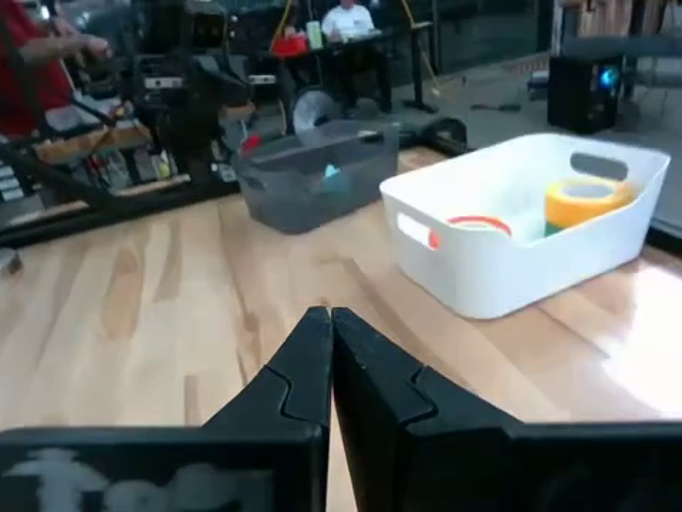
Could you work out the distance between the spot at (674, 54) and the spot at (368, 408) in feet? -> It comes to 11.9 feet.
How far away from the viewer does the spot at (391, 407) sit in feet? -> Estimated at 0.2 feet.
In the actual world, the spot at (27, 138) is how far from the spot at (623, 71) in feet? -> 11.4 feet or so.
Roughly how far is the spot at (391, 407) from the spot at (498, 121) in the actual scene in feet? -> Close to 13.4 feet.
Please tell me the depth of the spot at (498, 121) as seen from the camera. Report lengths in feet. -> Maybe 12.5 feet.
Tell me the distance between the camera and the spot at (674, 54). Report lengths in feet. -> Looks like 9.5 feet.
